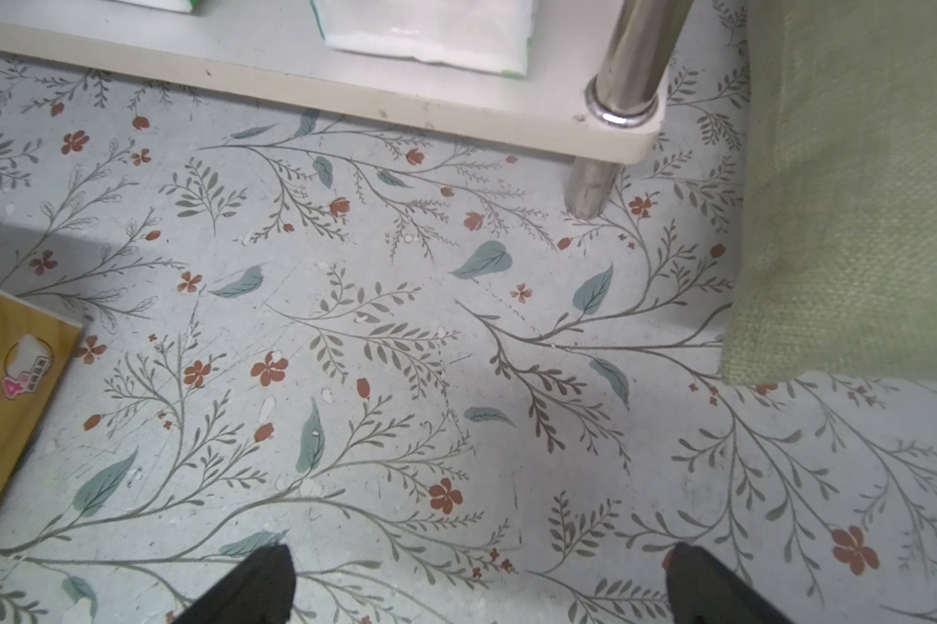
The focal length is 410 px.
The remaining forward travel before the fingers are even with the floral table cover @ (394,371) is 11.5 cm.
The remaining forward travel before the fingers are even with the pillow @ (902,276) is 5.4 cm.
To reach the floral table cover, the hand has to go left.
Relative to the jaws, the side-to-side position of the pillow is 12.4 cm to the right.
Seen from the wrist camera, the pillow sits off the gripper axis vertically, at 5.0 cm up.
